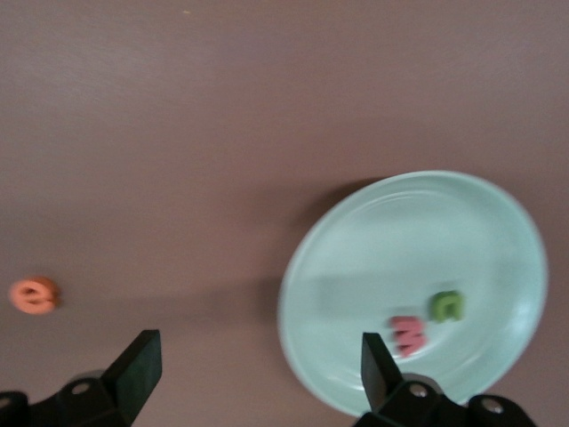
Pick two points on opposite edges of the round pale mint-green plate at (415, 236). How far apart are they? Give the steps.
True size ~ 19.7 cm
Edges: (279, 307), (546, 273)
Apparent size = sqrt((546 - 279)**2 + (307 - 273)**2) = 269 px
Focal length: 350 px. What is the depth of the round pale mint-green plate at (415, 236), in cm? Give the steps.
Distance from the camera = focal length * true size / apparent size = 350 * 19.7 / 269 = 25.6 cm
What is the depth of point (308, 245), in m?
0.237
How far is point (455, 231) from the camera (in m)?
0.258
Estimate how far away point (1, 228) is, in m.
0.235
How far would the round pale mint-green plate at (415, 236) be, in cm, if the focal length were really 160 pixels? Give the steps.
Distance from the camera = focal length * true size / apparent size = 160 * 19.7 / 269 = 11.7 cm
